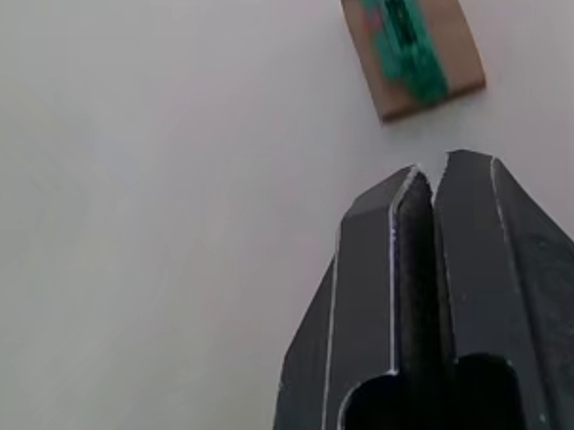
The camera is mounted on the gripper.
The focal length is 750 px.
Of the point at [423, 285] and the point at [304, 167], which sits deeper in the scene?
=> the point at [304, 167]
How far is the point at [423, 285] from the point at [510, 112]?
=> roughly 8.3 centimetres
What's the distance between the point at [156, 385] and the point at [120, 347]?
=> roughly 1.1 centimetres
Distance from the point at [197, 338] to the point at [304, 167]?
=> roughly 4.0 centimetres
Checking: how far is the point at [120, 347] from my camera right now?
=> roughly 14.1 centimetres
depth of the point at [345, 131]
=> roughly 15.4 centimetres
